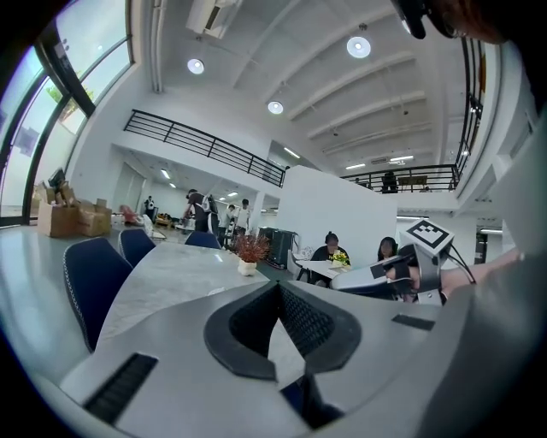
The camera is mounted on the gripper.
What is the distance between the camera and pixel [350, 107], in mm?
4040 mm
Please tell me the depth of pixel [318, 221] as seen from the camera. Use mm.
3557 mm
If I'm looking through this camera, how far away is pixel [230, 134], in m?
4.194 m
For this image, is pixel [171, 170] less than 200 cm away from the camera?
No
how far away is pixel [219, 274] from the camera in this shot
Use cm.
64.9 cm
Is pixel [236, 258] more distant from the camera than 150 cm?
No
